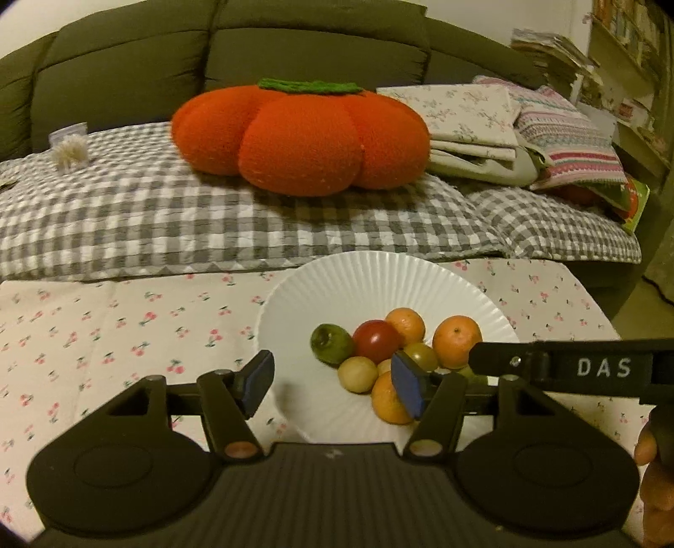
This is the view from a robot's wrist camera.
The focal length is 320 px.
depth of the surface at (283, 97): 12in
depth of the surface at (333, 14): 23in
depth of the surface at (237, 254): 12in
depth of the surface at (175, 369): 9in
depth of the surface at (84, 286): 10in
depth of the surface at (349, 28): 24in
